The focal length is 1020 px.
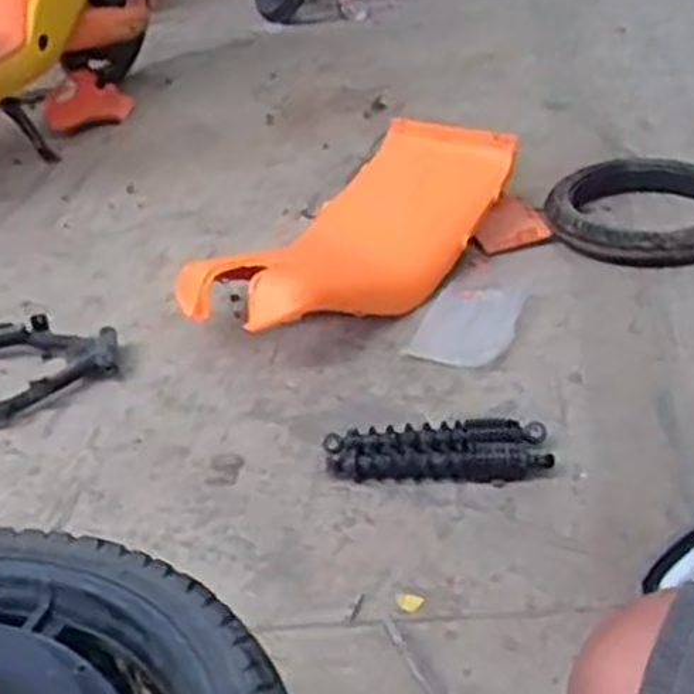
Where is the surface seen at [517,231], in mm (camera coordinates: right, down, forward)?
(308, -208, 1839)

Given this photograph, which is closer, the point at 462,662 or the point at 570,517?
the point at 462,662

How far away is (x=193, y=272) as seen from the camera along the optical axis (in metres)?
1.63

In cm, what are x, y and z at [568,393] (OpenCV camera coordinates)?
(31.4, 6.5, 143.0)

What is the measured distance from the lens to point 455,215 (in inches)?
71.93

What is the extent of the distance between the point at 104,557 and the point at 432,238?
1275 mm

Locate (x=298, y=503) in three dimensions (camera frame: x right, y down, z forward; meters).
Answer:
(-0.062, 0.201, 1.301)

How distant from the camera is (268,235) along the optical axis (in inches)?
77.83

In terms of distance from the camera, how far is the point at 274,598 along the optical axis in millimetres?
1156

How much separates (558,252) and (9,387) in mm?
935

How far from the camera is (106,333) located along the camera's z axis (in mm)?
1600

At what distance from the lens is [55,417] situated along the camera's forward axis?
1.48 metres

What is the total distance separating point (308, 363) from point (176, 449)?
26.3 cm

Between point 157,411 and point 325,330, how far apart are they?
282mm

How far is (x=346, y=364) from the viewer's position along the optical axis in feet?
5.07

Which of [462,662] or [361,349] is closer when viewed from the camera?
[462,662]

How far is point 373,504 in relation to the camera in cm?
128.1

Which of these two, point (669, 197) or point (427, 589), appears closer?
point (427, 589)

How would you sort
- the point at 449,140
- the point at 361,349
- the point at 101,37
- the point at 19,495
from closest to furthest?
1. the point at 19,495
2. the point at 361,349
3. the point at 449,140
4. the point at 101,37

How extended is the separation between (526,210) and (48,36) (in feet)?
3.99

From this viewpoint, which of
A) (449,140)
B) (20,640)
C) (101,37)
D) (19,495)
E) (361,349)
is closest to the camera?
(20,640)

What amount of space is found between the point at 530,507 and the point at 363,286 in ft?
1.81

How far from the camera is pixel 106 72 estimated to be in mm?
2675
